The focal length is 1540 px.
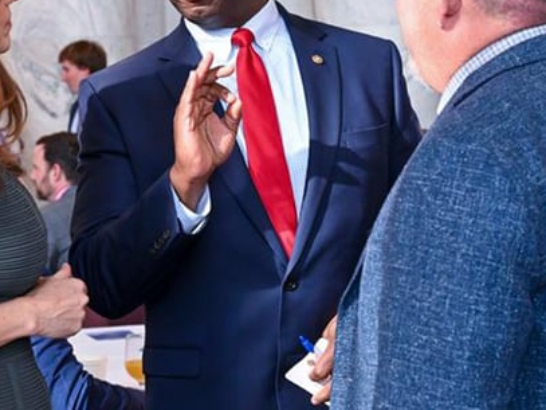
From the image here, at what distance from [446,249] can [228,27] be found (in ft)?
3.73

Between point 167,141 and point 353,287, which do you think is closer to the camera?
point 353,287

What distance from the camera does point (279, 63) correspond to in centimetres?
263

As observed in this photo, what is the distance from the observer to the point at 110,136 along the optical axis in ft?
8.27

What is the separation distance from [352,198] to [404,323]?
95 centimetres

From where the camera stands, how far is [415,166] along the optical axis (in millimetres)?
1592

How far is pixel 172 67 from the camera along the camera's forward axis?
8.46ft

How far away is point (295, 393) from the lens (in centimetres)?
246

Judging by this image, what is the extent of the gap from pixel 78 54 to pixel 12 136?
4.83 metres

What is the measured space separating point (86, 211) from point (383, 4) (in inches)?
188

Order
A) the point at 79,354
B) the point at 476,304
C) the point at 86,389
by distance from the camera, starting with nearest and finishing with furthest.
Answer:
the point at 476,304, the point at 86,389, the point at 79,354

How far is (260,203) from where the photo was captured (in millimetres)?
2473

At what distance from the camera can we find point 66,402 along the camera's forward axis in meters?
3.39

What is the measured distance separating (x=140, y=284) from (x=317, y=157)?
354 mm

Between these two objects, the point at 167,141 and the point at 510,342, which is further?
the point at 167,141

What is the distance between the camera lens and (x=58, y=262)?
5.10 m

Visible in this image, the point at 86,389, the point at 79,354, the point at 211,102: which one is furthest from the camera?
the point at 79,354

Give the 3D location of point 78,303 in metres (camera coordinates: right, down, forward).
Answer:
(-0.29, 0.15, 2.30)

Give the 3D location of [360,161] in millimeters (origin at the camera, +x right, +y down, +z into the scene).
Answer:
(143, -70, 2534)

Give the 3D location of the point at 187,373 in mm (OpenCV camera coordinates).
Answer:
(-137, 267, 2466)

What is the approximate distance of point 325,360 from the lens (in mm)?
2209

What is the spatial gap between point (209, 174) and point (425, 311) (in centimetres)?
86

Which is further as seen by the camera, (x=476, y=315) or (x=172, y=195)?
(x=172, y=195)
